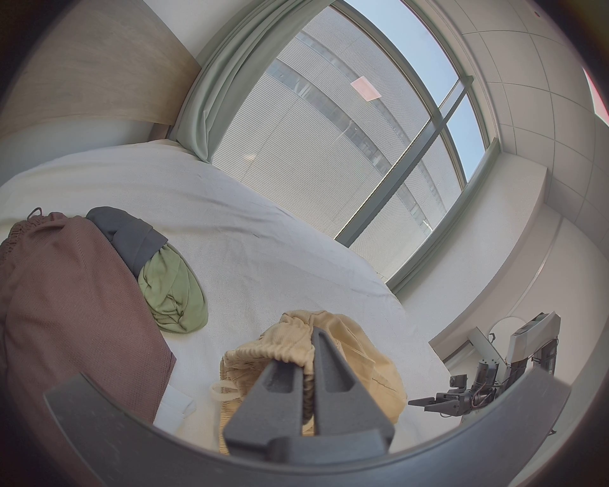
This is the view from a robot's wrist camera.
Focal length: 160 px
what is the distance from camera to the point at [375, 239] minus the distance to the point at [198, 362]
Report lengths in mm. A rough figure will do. by 1469 mm
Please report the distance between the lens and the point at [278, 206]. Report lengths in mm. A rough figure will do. Depth: 1076 mm.
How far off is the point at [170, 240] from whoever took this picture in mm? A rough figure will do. The camera is 282 mm from the point at [170, 240].
